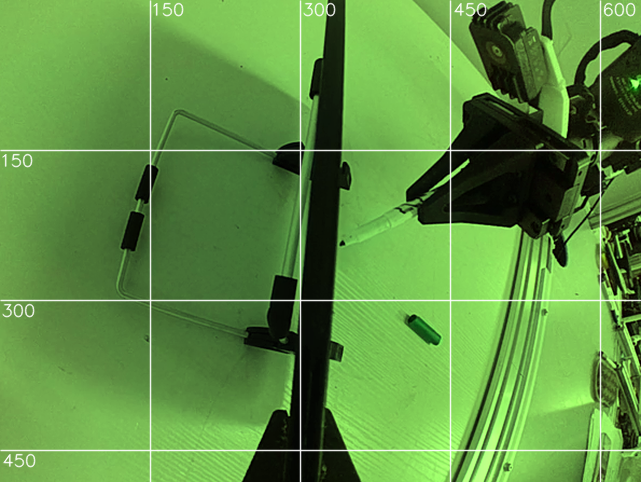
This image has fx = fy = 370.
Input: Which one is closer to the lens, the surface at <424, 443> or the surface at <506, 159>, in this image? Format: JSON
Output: {"result": "surface at <506, 159>"}
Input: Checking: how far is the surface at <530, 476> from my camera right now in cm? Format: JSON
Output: {"result_cm": 38.1}
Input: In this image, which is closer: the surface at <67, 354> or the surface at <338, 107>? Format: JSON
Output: {"result": "surface at <338, 107>"}
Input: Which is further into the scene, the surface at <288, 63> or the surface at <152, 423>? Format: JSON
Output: {"result": "surface at <288, 63>"}
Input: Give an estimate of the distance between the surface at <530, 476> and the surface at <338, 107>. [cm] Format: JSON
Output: {"result_cm": 55.0}
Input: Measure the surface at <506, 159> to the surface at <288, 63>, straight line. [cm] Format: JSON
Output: {"result_cm": 26.9}
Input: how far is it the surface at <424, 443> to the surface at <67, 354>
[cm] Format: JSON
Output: {"result_cm": 31.9}
